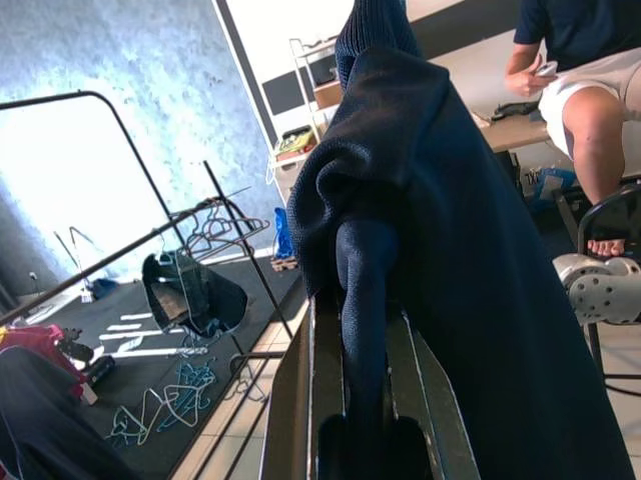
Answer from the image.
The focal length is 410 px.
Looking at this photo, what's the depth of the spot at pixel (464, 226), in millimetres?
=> 103 millimetres
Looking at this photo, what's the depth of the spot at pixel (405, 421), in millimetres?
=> 63 millimetres
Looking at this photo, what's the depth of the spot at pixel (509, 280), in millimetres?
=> 104 millimetres
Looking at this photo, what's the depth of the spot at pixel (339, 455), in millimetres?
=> 64 millimetres
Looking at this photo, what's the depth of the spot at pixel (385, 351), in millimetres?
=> 72 millimetres
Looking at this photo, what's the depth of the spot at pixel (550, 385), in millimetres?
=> 104 millimetres
